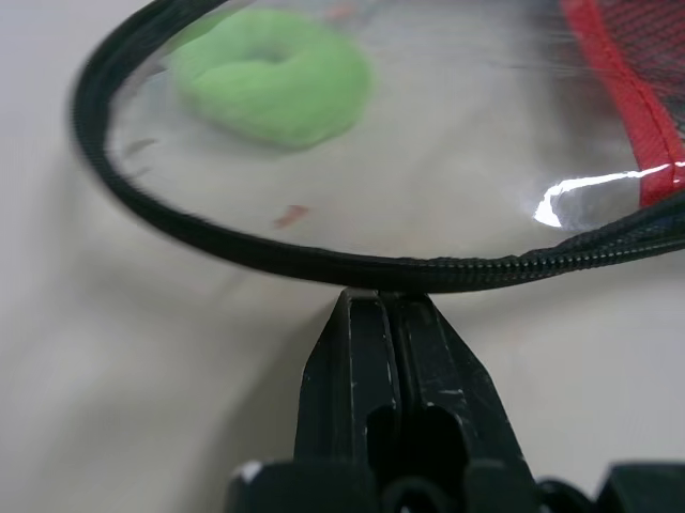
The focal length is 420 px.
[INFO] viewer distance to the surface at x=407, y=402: 0.060m
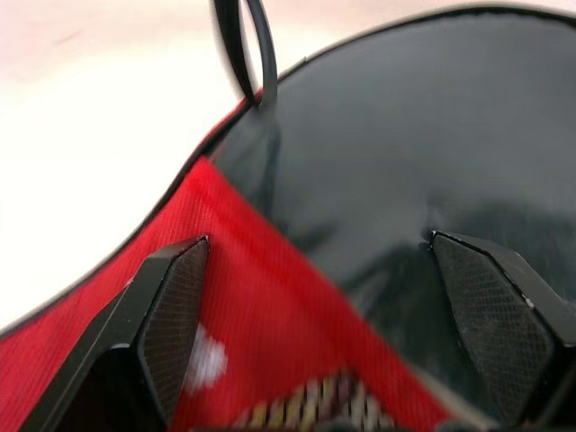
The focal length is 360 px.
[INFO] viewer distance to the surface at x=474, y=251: 0.081m
